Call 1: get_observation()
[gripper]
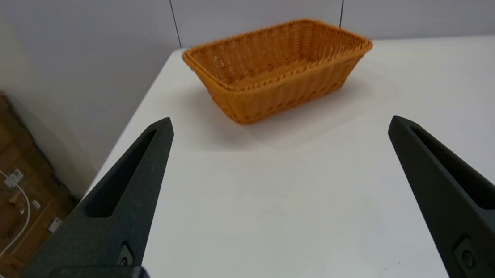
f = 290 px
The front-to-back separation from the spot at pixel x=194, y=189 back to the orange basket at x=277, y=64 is 0.225m.
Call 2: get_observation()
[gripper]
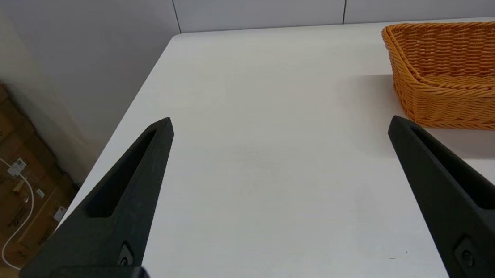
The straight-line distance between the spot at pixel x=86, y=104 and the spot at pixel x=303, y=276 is 0.845m.
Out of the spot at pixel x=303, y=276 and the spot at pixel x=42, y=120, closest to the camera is the spot at pixel x=303, y=276.
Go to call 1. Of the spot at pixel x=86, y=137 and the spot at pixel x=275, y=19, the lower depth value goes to the spot at pixel x=275, y=19.
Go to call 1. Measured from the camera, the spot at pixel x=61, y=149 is 0.995m away.
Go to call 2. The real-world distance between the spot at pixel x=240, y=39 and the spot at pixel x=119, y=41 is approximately 0.313m.
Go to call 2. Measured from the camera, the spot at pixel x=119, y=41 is 0.740m away.
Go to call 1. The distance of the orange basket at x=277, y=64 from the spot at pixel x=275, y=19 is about 0.160m.
